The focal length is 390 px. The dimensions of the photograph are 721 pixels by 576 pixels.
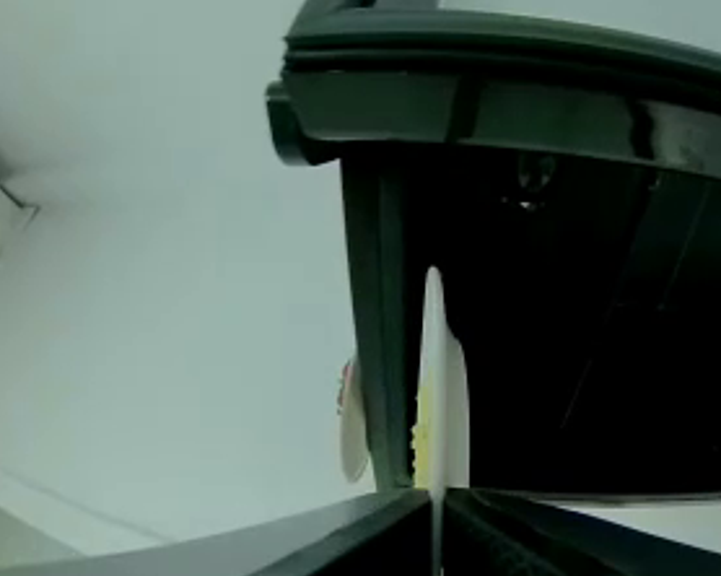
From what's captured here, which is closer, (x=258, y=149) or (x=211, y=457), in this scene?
(x=211, y=457)

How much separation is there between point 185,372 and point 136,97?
2.380 ft

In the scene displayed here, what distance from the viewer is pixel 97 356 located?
3.378ft

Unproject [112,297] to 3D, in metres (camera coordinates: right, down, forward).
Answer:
(-0.735, 0.021, 1.119)

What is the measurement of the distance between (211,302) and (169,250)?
0.259 metres

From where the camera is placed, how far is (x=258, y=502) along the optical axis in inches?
29.99

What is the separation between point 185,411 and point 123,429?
19.0cm

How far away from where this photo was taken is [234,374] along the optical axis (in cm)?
91.3

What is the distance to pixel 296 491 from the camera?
2.475 ft

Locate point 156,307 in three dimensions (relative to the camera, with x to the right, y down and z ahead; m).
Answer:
(-0.559, 0.049, 1.059)

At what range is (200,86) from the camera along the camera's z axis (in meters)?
0.915

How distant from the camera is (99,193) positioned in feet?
4.274

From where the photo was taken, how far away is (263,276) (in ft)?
3.369

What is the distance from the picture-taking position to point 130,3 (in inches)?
29.21

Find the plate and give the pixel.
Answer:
(431,395)

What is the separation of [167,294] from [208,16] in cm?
69.2
